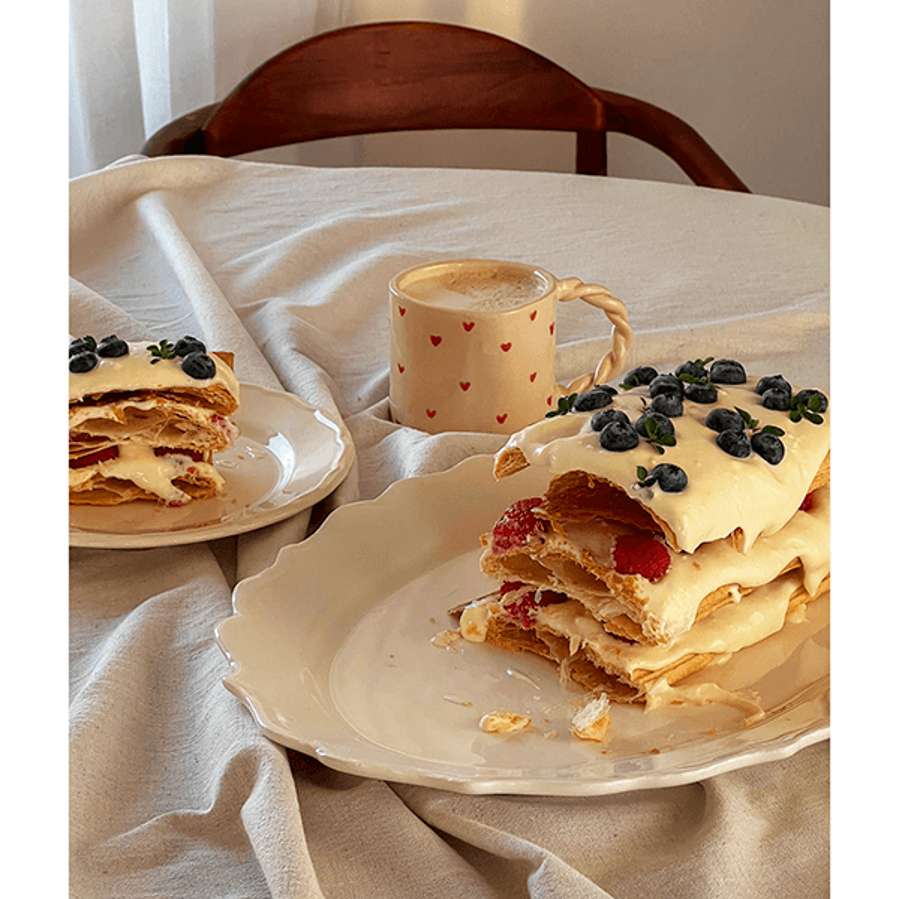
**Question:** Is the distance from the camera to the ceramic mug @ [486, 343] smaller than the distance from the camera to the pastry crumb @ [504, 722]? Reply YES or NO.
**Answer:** NO

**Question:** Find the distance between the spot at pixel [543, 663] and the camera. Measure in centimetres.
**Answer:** Maybe 73 centimetres.

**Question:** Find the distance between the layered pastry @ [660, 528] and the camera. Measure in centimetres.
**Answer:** Around 70 centimetres.

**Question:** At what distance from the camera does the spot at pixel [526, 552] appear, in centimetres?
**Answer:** Around 75 centimetres.

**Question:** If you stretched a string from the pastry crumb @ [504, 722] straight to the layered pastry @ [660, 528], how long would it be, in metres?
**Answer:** I get 0.10 metres.

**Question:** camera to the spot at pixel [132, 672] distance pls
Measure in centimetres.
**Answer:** It's 72 centimetres away.

